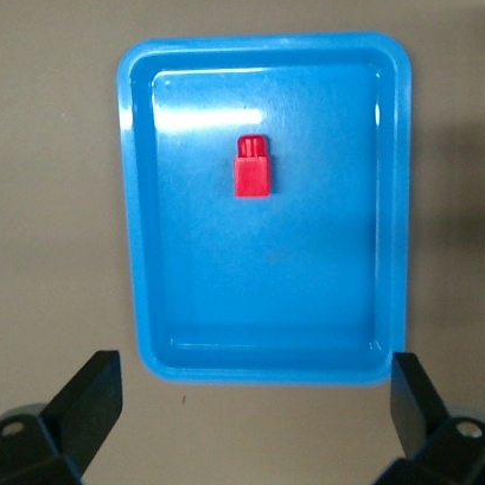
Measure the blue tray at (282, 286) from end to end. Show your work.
Real size ≈ 33.1 cm
Edges: (264, 37), (264, 382)
Size in pixels = 382 - 37 = 345 px
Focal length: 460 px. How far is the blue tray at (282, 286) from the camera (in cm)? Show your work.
Depth = focal length × real size / size in pixels = 460 × 33.1 / 345 = 44.1 cm
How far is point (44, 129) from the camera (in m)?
0.46
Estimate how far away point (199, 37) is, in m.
0.43
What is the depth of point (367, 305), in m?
0.47
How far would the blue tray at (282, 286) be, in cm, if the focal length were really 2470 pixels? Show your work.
Depth = focal length × real size / size in pixels = 2470 × 33.1 / 345 = 237.0 cm
